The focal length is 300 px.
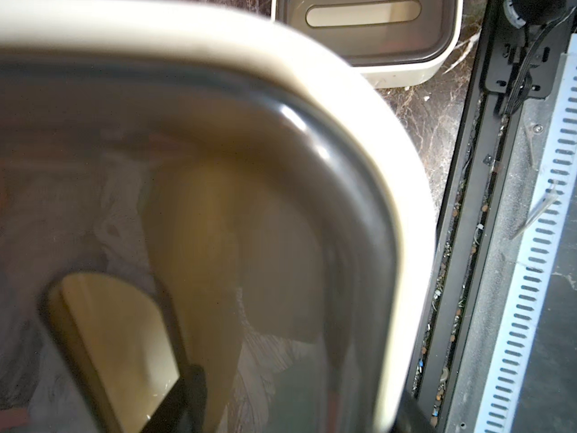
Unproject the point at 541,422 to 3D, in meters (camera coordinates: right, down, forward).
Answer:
(0.305, 0.232, 0.378)

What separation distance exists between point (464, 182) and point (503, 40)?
0.16 meters

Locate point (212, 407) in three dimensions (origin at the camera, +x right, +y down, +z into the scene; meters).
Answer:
(-0.021, 0.049, 0.086)

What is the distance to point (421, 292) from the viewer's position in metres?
0.06

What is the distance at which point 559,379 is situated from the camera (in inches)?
14.57

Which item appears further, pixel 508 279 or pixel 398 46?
pixel 508 279

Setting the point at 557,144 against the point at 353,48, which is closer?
the point at 353,48

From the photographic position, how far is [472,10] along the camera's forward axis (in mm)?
355

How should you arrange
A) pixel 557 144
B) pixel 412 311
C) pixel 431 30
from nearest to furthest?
pixel 412 311 → pixel 431 30 → pixel 557 144

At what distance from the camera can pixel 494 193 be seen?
36.8cm

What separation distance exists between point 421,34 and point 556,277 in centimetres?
30.6

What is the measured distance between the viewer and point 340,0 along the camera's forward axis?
32.4cm

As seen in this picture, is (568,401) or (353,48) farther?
(568,401)

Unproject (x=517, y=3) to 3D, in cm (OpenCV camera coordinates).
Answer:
(24.4, -21.2, 31.6)

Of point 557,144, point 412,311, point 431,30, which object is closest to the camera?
point 412,311

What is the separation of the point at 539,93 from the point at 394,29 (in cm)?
18.3

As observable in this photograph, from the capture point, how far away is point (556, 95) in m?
0.34

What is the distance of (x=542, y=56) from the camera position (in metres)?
0.34

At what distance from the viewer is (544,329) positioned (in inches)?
14.52

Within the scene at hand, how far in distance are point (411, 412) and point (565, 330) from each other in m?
0.42

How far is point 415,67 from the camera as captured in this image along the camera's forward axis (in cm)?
31.5

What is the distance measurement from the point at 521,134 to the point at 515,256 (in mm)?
135

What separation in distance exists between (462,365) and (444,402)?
0.171 feet
